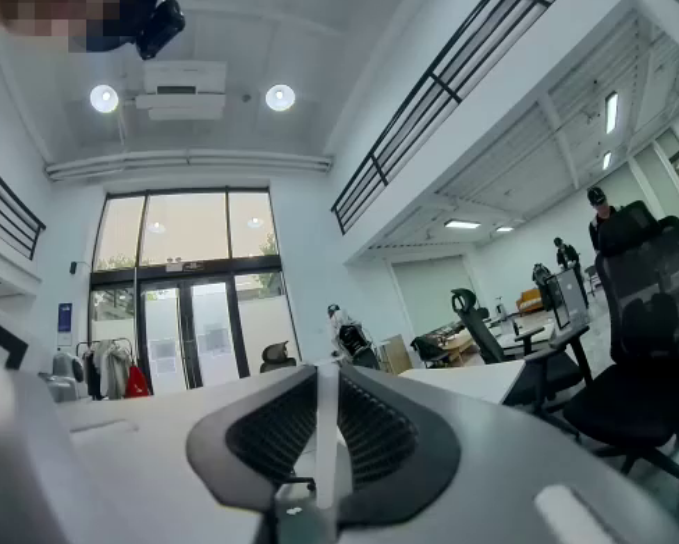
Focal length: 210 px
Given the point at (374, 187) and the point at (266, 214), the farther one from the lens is the point at (266, 214).
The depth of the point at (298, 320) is 3.48 m.
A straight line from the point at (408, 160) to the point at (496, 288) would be 4.67 m long.
